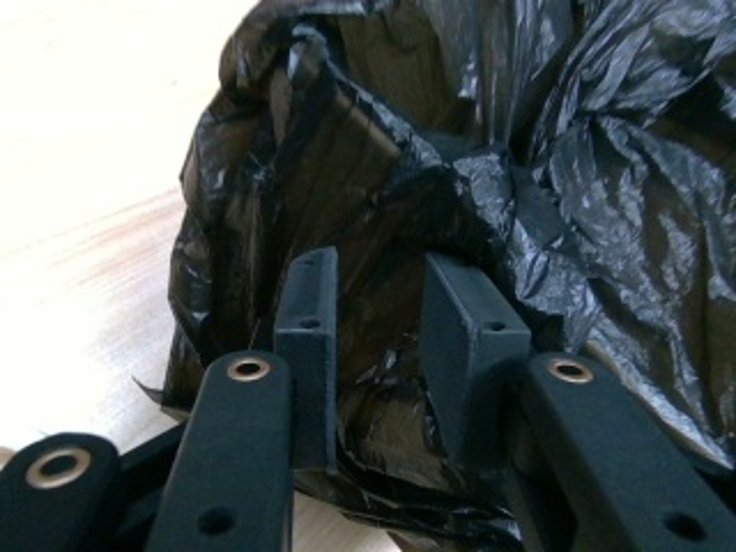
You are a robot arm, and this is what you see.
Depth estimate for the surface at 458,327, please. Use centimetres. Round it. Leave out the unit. 8
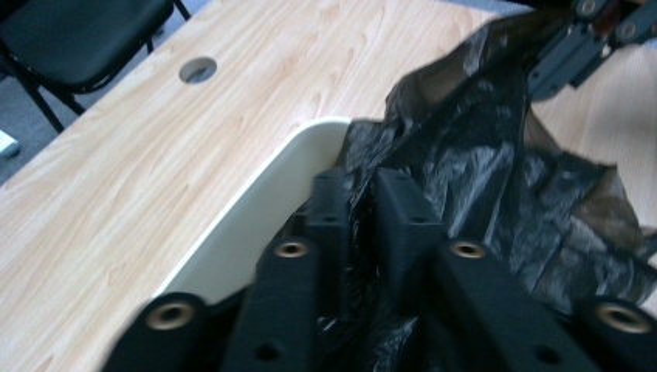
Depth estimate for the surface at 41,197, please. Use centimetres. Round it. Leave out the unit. 35
